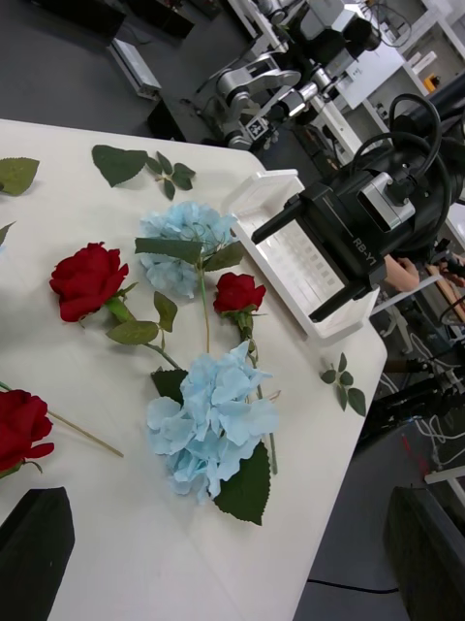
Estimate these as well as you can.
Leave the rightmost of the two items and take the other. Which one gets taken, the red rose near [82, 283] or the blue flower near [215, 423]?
the red rose
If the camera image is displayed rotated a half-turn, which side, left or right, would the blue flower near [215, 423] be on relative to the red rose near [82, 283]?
left
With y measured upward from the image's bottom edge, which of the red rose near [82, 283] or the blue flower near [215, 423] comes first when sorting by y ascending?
the blue flower
